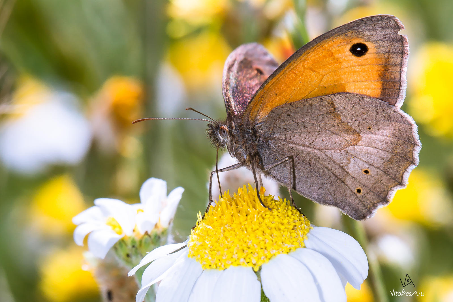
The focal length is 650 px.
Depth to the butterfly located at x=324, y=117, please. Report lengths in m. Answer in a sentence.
The butterfly located at x=324, y=117 has a depth from the camera of 0.090 m.
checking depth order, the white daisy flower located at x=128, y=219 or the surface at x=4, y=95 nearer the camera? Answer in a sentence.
Of the white daisy flower located at x=128, y=219 and the surface at x=4, y=95, nearest the camera position is the white daisy flower located at x=128, y=219.
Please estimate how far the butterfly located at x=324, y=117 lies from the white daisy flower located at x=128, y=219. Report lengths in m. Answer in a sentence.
distance from the butterfly located at x=324, y=117 to the white daisy flower located at x=128, y=219 is roughly 0.030 m
